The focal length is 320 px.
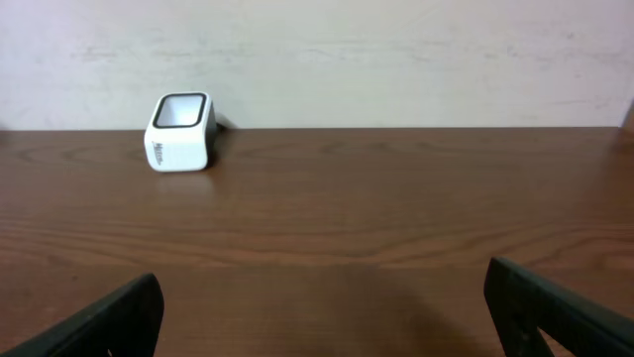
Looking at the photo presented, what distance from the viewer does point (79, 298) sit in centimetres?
29.0

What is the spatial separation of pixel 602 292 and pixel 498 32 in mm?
409

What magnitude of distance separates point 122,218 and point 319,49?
0.387 metres

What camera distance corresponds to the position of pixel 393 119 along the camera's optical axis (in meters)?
0.595

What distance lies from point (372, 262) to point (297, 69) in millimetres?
368

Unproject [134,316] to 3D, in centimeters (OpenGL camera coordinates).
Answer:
(-4.6, -3.6, -8.2)

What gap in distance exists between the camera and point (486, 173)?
1.509 feet

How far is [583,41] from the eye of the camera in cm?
51.7

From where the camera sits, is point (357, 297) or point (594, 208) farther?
point (594, 208)

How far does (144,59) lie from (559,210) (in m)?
0.661

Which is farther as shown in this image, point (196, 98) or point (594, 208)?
point (196, 98)

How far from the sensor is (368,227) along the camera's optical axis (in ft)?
1.195

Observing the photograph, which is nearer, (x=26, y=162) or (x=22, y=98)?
(x=26, y=162)

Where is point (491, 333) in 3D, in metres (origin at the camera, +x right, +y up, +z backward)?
(0.140, -0.124, -0.252)

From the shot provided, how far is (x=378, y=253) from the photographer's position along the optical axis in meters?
0.329

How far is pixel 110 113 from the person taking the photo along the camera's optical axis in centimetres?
60.8

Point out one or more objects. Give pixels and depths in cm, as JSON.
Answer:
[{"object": "pale wall", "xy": [317, 59], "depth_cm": 54.5}]

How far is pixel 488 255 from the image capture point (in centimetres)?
32.3
